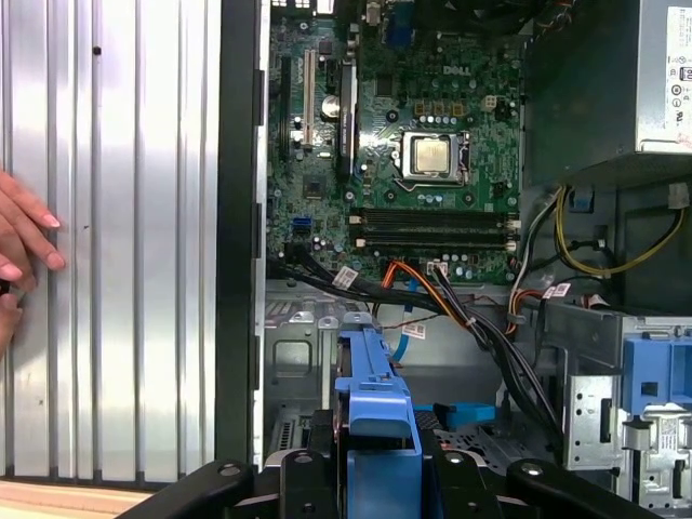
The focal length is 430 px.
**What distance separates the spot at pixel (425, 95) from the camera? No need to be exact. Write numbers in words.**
forty centimetres

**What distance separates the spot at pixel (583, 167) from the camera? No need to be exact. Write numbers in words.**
thirty-three centimetres

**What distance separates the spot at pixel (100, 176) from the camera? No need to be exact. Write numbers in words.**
forty centimetres

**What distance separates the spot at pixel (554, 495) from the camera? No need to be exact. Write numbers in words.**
ten centimetres

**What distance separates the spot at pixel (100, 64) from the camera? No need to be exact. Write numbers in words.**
forty centimetres

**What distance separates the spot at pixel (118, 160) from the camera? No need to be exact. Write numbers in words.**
forty-one centimetres

